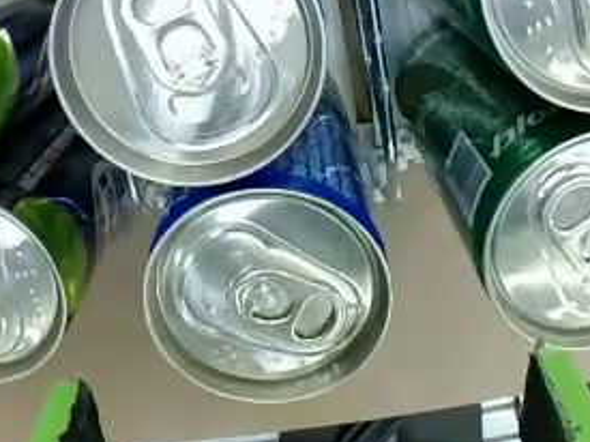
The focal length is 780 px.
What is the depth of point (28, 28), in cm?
19.0
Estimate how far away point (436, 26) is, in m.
0.26
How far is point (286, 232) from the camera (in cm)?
15.2
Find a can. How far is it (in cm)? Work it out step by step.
Pixel: (264, 275)
Opposite edges: (144, 295), (377, 230)
Size in the image = sqrt((377 - 144)**2 + (295 - 230)**2) = 242 px
True size ~ 4.9 cm
Depth = focal length * true size / size in the image = 780 * 4.9 / 242 = 15.8 cm
